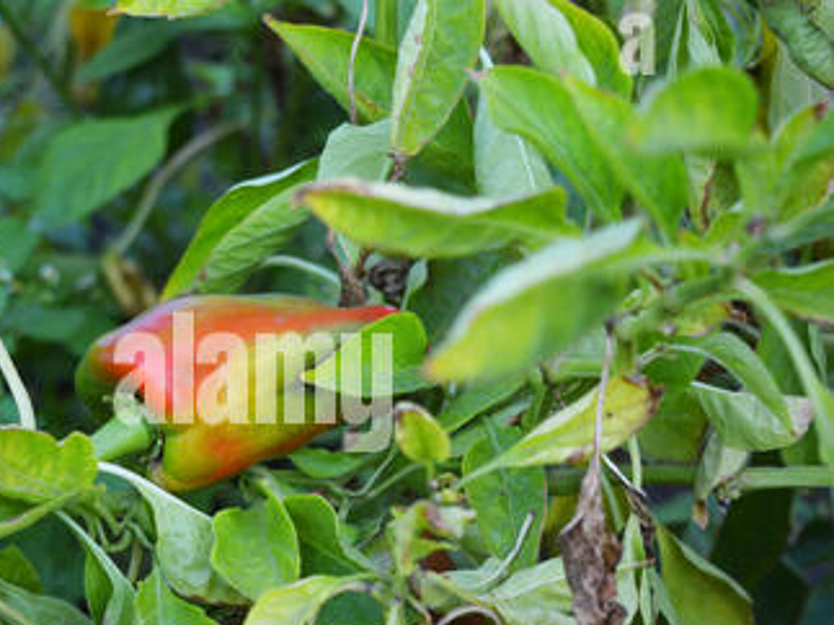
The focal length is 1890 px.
Input: Is the ripening bell pepper nearer than 400 millimetres to the camera or not? Yes or no?
Output: No
Input: Okay, the green leaf @ (435,218) versus the surface at (58,551): which one's closer to the camera?
Output: The green leaf @ (435,218)
Input: The surface at (68,468) is how far from the camera (mm)?
Output: ~608 millimetres
Input: Checking: how far is the ripening bell pepper @ (210,362) from the green leaf @ (435,218) (mm)?
Output: ~163 millimetres
Input: How far is the surface at (58,551) located from the surface at (179,411) (mm)?
Output: ~225 millimetres
Input: Please give distance of the surface at (716,468) from the surface at (68,468). (Unit: mm)
Output: ~231 millimetres
Input: Camera-to-surface at (179,411) range (mm)?
Output: ~646 millimetres
